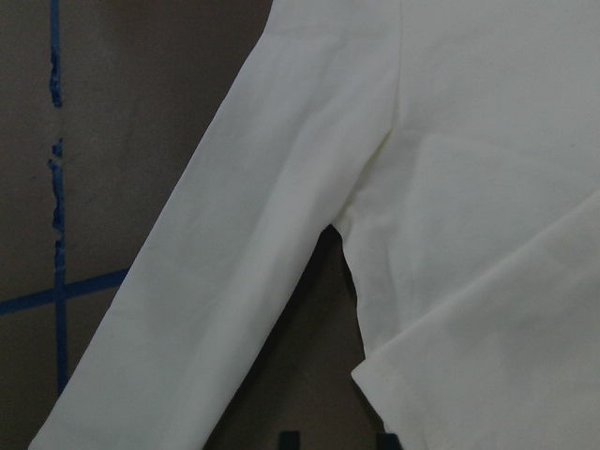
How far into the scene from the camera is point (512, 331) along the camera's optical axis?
18.8 centimetres

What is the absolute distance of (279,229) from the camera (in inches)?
9.48

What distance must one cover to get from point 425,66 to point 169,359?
0.217 metres

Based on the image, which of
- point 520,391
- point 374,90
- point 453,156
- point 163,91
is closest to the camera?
point 520,391

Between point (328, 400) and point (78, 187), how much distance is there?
0.229m

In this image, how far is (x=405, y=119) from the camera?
224mm

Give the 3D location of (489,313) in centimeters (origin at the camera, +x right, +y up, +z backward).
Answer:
(8.4, -4.0, -19.3)

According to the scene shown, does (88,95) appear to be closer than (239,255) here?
No

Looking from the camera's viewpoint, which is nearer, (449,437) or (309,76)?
(449,437)

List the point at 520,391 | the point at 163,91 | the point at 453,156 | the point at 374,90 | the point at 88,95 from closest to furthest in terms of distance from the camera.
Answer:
the point at 520,391, the point at 453,156, the point at 374,90, the point at 163,91, the point at 88,95

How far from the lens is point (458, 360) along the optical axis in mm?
194

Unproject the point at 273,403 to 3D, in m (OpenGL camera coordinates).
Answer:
(-0.015, -0.094, -0.225)

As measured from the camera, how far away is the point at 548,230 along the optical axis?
0.623 feet

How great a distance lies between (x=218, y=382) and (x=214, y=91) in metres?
0.177

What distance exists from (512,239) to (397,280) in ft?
0.180

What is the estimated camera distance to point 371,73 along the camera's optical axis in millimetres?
237

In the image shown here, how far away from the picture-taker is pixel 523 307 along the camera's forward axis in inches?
7.42

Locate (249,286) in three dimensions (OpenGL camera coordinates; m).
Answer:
(-0.028, -0.034, -0.237)

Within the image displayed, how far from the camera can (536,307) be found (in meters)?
0.186

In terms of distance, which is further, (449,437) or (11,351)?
(11,351)

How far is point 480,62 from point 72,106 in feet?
0.943

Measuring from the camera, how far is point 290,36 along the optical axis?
0.265 meters

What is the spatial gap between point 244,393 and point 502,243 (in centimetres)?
15.1
